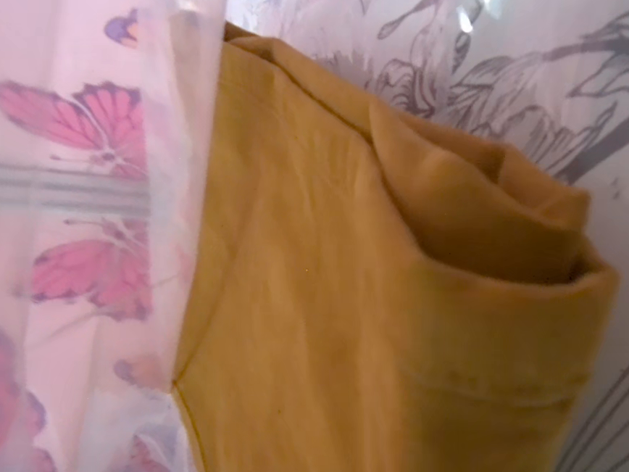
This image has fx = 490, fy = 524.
[request] What's the depth of the spot at <7, 465> in this frame? No need to be exact. Say it as you would aloud.
[reply] fifty-two centimetres
[request] How distant is the spot at <596, 35> from the spot at <139, 244>? No need to be exact. Say it as you would aloud.
[reply] sixty-two centimetres
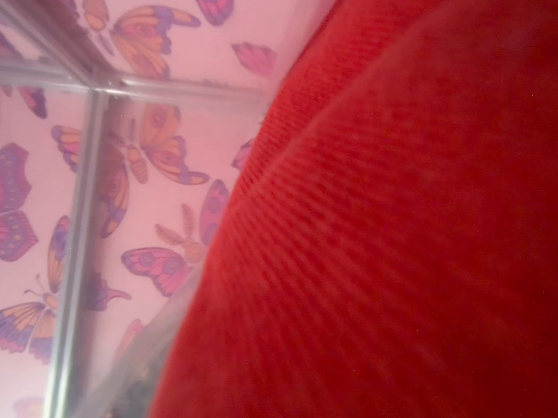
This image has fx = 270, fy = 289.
[request] What's the depth of the spot at <9, 406> in this frame? No need to be exact. Say it as you would aloud.
[reply] forty-three centimetres
[request] How distant is the spot at <104, 95> from the spot at <9, 406>? No need to be exact. Say it as you would aloud.
[reply] fifty centimetres
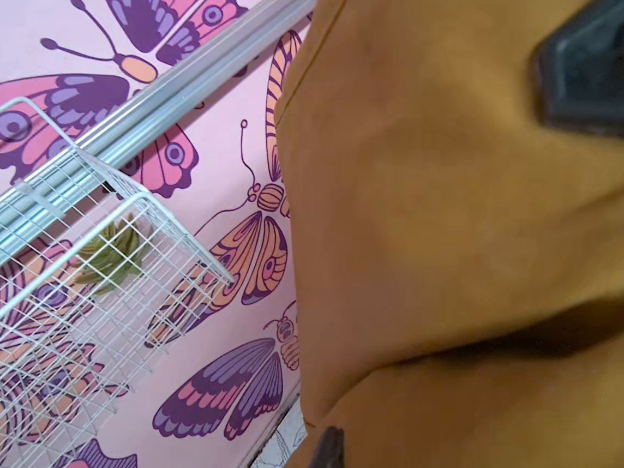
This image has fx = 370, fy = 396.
[request] What's the depth of the spot at <283, 239> in this frame? No need to be exact. Say it as you would aloud.
[reply] fifty-two centimetres
[request] How distant is the spot at <202, 67> from the spot at <535, 113>? No need to be exact. Say it as you would aloud.
[reply] thirty-eight centimetres
